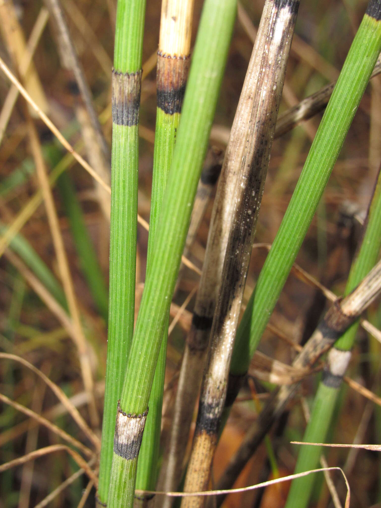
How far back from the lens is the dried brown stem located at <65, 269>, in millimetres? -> 203 millimetres
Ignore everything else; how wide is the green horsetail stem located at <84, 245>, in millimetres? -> 6 millimetres
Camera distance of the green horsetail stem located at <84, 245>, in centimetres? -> 22.8 centimetres
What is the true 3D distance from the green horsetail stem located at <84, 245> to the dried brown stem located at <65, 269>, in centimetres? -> 2.6 centimetres
